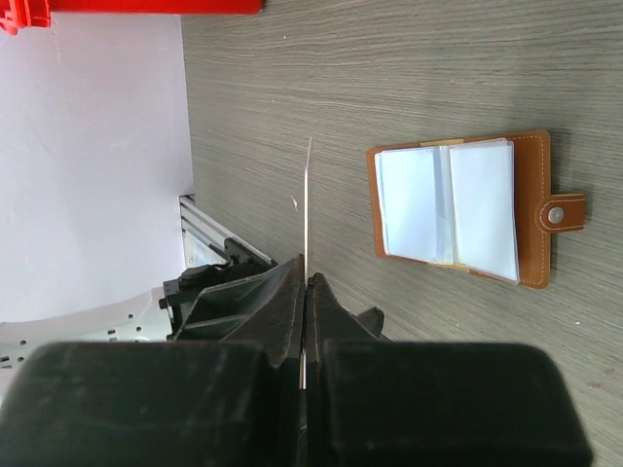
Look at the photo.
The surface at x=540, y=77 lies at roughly 23.4 centimeters from the camera.
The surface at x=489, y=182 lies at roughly 25.6 centimeters from the camera.
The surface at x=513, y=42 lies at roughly 24.2 centimeters from the camera.
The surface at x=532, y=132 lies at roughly 23.5 centimeters from the camera.
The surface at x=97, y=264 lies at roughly 72.3 centimeters from the camera.
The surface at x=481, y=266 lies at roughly 27.7 centimeters from the camera.
